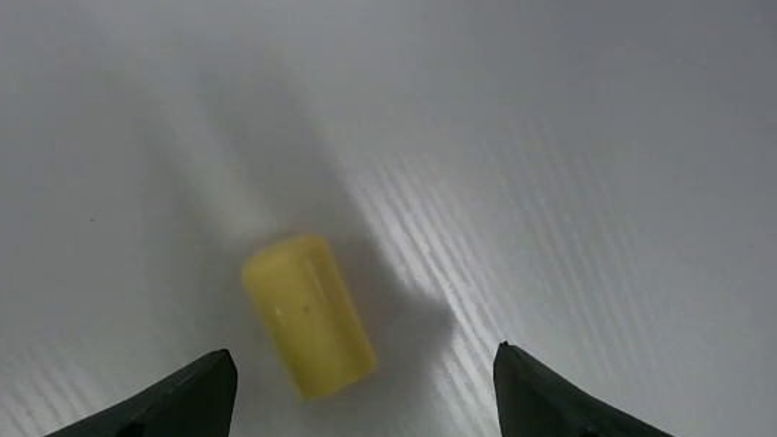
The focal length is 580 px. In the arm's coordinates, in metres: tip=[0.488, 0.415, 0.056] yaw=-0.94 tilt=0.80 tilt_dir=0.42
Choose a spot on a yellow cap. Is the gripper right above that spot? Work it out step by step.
Yellow cap: pixel (296, 286)
Where the gripper would land: (361, 355)
Error right in the image ~ -0.017 m
Error up in the image ~ 0.019 m
Image right, in the arm's axes = (cos(yaw), sin(yaw)) = (cos(-0.94), sin(-0.94)) = (0.590, -0.808)
Image up, in the arm's axes = (-sin(yaw), cos(yaw)) = (0.808, 0.590)
Move = error right * image right + error up * image up = -0.017 * (0.590, -0.808) + 0.019 * (0.808, 0.590) = (0.005, 0.025) m
Target = tip + move = (0.488, 0.415) + (0.005, 0.025) = (0.493, 0.440) m
Length of the move = sqrt(0.005**2 + 0.025**2) = 0.025 m
Lined up (within 0.02 m)? 0.025 >= 0.02, so no
